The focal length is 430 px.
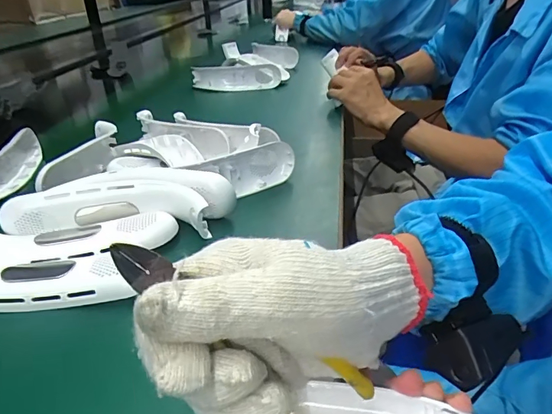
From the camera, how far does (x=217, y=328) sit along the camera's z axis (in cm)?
18.3

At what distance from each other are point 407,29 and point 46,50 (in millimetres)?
1528

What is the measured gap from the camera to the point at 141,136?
677mm

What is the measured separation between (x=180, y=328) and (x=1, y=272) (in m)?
0.260

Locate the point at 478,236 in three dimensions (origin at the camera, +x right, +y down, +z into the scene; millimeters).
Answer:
(132, 19, 280)

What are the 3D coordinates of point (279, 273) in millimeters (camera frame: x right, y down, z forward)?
(2, 30, 193)

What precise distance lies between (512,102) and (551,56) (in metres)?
0.072

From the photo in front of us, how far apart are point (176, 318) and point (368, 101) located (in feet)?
2.057

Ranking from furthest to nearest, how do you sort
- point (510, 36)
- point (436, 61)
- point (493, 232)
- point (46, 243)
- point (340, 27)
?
point (340, 27) → point (436, 61) → point (510, 36) → point (46, 243) → point (493, 232)

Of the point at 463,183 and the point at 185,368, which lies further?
the point at 463,183

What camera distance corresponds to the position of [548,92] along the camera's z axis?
1.915ft

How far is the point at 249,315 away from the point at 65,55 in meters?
2.208

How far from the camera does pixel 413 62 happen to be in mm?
1006

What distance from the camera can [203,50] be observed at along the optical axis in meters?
2.117

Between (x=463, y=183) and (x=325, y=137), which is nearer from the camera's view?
(x=463, y=183)

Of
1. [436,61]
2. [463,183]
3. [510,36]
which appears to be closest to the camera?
[463,183]

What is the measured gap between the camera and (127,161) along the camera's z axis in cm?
55.2

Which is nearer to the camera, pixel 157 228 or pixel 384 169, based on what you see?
pixel 157 228

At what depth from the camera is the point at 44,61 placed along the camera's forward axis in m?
1.665

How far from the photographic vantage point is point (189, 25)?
231.2 cm

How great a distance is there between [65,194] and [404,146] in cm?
52.4

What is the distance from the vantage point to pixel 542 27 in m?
0.586

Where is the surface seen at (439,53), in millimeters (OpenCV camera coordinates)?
(380, -358, 1001)
